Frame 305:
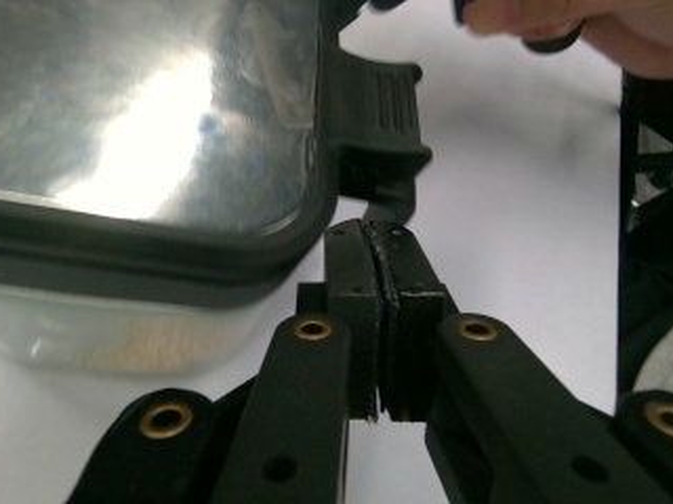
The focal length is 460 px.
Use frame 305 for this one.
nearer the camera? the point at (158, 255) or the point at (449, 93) the point at (158, 255)
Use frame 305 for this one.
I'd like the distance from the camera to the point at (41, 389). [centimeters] 12.2 cm
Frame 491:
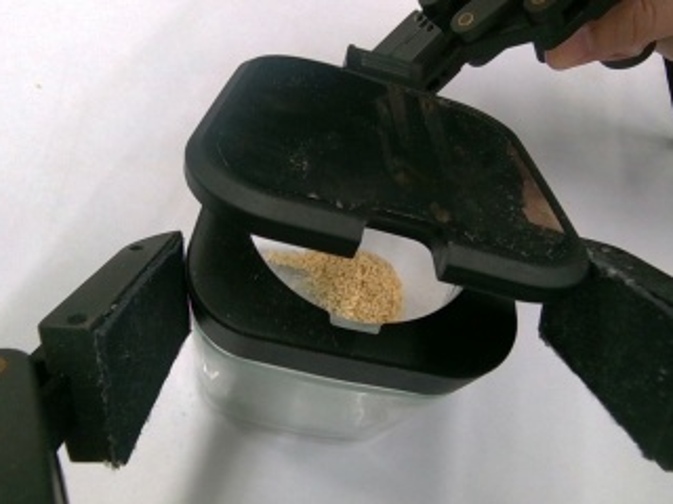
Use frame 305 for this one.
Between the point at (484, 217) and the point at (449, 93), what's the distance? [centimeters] 7.1 cm
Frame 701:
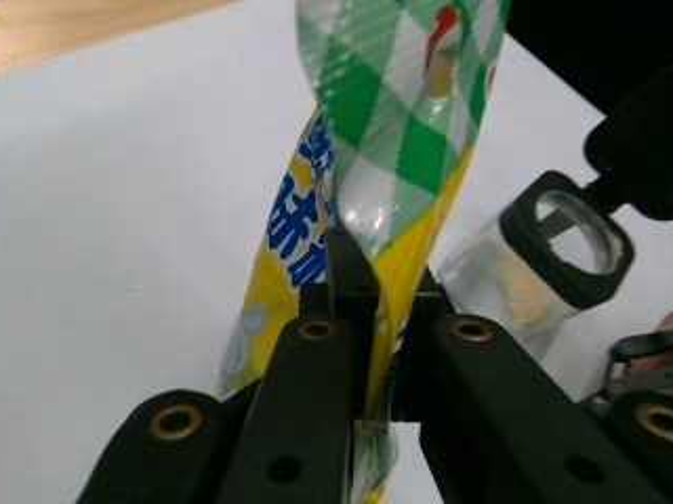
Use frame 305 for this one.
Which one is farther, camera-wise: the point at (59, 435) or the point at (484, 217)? the point at (484, 217)
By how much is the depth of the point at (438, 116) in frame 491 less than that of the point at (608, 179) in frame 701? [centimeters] 18.8 cm
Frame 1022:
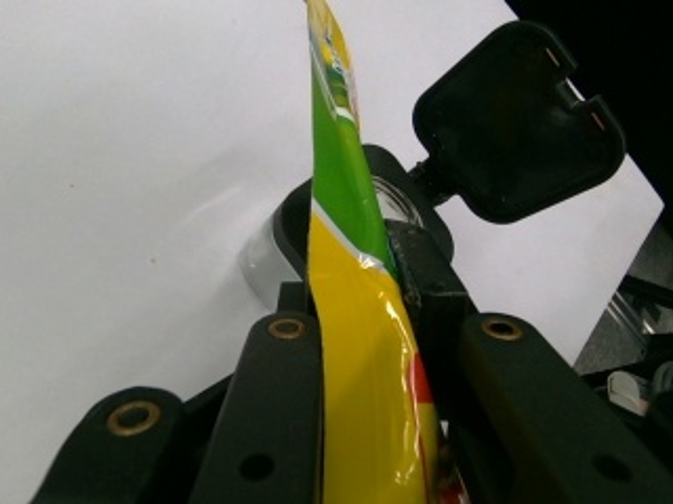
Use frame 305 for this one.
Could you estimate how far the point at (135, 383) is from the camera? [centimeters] 13.1 cm
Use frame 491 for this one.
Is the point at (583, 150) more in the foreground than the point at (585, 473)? no
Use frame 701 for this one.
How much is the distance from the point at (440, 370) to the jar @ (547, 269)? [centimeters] 20.6 cm
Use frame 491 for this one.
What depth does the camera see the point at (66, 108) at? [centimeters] 20.7 cm
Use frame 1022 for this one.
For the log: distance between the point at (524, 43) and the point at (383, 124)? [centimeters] 16.5 cm
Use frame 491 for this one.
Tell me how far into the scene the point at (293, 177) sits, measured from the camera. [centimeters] 7.5 cm
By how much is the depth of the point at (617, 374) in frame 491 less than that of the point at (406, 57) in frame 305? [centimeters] 15.1 cm
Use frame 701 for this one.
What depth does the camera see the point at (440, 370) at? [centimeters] 7.2 cm
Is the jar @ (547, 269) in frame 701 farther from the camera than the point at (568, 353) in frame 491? yes
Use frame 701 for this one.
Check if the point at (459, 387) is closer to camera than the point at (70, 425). yes
